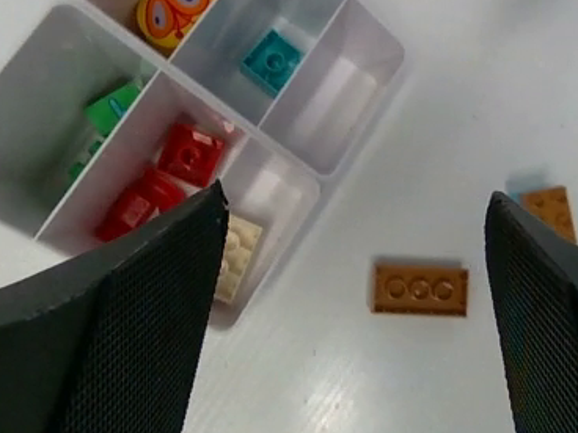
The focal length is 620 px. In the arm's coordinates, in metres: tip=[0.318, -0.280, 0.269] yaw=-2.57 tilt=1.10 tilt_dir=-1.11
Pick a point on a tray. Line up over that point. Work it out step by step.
Tray: pixel (340, 85)
Going straight down, the gripper lands at: (290, 232)
Gap right in the picture ≈ 0.032 m
Gap up in the picture ≈ 0.101 m
Picture right, in the arm's axes = (cos(yaw), sin(yaw)) = (cos(-2.57), sin(-2.57)) = (-0.841, -0.541)
Picture up, in the arm's axes = (-sin(yaw), cos(yaw)) = (0.541, -0.841)
Move = gap right · picture right + gap up · picture up = 0.032 · (-0.841, -0.541) + 0.101 · (0.541, -0.841) = (0.028, -0.102) m
Goal = tip + move = (0.318, -0.280) + (0.028, -0.102) = (0.346, -0.382) m
Distance to move = √(0.028² + (-0.102)²) = 0.106 m
Lined up to begin with (within 0.02 m)? 0.106 ≥ 0.02, so no
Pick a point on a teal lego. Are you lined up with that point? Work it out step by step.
Teal lego: pixel (272, 58)
Going straight down, the gripper lands at: (290, 232)
Gap right in the picture ≈ -0.015 m
Gap up in the picture ≈ 0.111 m
Picture right, in the arm's axes = (cos(yaw), sin(yaw)) = (cos(-2.57), sin(-2.57)) = (-0.841, -0.541)
Picture up, in the arm's axes = (-sin(yaw), cos(yaw)) = (0.541, -0.841)
Move = gap right · picture right + gap up · picture up = -0.015 · (-0.841, -0.541) + 0.111 · (0.541, -0.841) = (0.073, -0.085) m
Goal = tip + move = (0.318, -0.280) + (0.073, -0.085) = (0.391, -0.365) m
Distance to move = √(0.073² + (-0.085)²) = 0.112 m
Lined up (within 0.02 m)? 0.112 ≥ 0.02, so no
